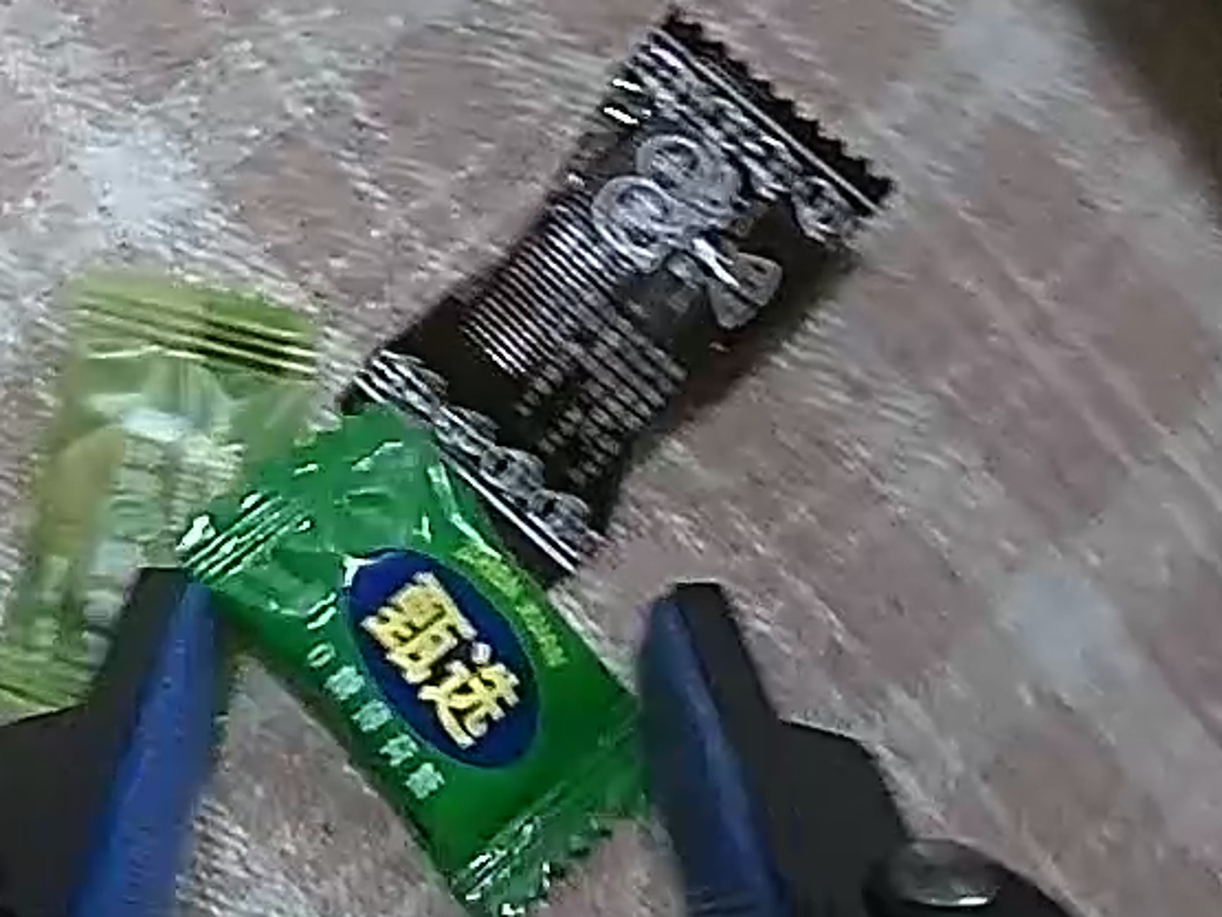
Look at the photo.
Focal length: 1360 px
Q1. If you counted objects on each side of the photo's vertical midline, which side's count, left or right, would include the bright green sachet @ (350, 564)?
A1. left

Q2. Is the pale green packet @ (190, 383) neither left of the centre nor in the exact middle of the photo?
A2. no

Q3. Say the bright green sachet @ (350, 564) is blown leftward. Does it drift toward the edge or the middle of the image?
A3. the edge

